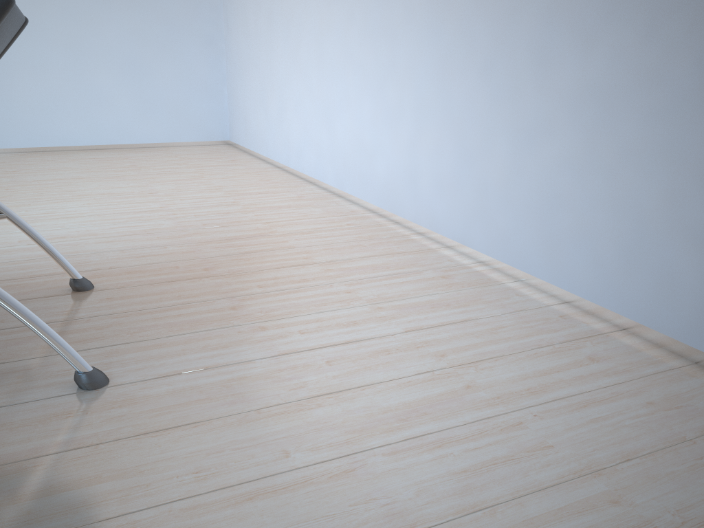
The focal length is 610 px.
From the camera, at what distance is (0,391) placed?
59.4 inches

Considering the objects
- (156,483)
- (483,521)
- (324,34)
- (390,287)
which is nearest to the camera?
(483,521)

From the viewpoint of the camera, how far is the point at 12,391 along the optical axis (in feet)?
4.95

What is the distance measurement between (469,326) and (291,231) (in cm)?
133

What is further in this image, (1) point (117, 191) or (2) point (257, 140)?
(2) point (257, 140)

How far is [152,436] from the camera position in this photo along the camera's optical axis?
1335 millimetres

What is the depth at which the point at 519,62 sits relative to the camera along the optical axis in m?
2.21

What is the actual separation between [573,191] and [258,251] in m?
1.34

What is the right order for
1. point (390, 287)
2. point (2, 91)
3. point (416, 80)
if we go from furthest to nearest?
1. point (2, 91)
2. point (416, 80)
3. point (390, 287)

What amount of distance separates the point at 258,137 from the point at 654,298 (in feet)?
13.6

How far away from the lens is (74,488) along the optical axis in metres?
1.17

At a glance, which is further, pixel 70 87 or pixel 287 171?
pixel 70 87

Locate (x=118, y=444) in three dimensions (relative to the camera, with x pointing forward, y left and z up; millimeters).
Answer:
(1304, 499, -386)

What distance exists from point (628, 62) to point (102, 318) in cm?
179

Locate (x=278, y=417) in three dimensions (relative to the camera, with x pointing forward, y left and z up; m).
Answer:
(1.41, 0.17, -0.36)

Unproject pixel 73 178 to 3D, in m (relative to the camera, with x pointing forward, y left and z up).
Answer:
(4.34, 1.98, 0.61)

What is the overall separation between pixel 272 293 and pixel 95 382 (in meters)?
0.78

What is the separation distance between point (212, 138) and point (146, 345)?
482cm

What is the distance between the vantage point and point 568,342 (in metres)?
1.83

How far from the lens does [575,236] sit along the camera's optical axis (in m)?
2.07

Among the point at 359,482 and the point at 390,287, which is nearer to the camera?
the point at 359,482

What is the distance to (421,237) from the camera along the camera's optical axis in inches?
116

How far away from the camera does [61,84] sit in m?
5.57
